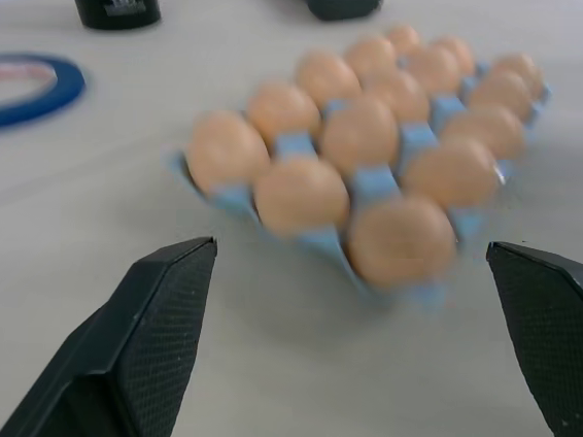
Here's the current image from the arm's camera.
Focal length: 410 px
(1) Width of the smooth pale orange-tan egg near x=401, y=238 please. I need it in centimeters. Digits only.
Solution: 4
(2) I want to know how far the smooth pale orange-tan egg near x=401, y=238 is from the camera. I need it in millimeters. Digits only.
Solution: 159
